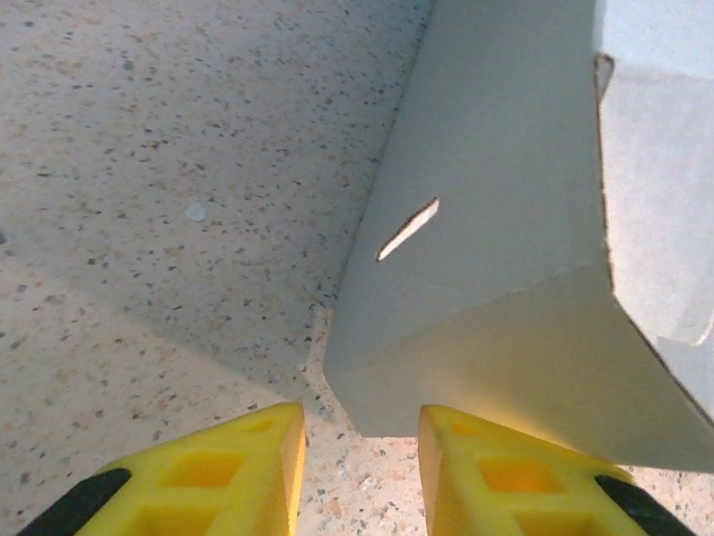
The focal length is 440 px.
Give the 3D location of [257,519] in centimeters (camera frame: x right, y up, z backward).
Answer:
(-1.3, -3.3, -5.7)

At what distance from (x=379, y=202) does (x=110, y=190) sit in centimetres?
10.1

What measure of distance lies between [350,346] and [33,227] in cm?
11.7

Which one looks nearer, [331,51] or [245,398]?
[245,398]

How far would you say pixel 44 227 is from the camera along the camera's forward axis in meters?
0.151

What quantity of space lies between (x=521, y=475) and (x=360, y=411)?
8.2 centimetres

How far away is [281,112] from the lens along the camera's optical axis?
0.196m

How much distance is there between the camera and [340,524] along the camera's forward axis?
149mm

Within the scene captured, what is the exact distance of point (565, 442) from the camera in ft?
0.247

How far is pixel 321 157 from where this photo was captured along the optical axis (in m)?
0.194

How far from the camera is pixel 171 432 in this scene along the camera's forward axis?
0.468 ft

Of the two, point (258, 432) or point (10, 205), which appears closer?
point (258, 432)

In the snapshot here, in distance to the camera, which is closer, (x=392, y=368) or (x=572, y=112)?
(x=572, y=112)

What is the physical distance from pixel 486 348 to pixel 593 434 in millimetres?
21

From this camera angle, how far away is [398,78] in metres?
0.223

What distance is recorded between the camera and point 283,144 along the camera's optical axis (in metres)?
0.191

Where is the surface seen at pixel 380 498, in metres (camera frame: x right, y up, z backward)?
(0.008, -0.082, -0.156)

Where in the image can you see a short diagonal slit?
[408,227]
